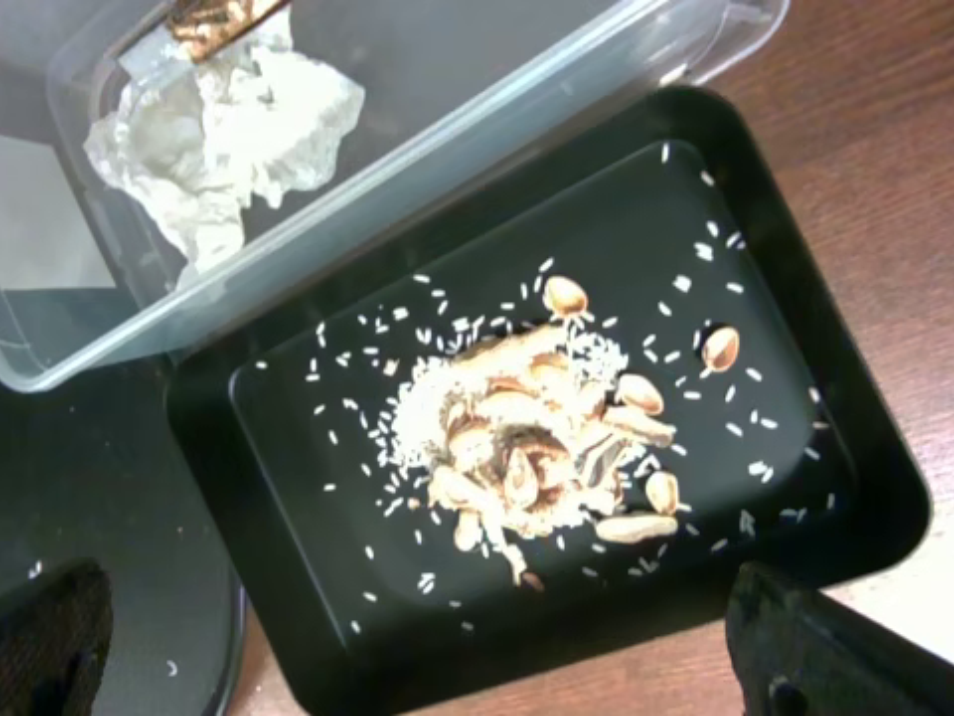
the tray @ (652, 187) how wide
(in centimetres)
27.7 cm
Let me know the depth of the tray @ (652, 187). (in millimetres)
271 mm
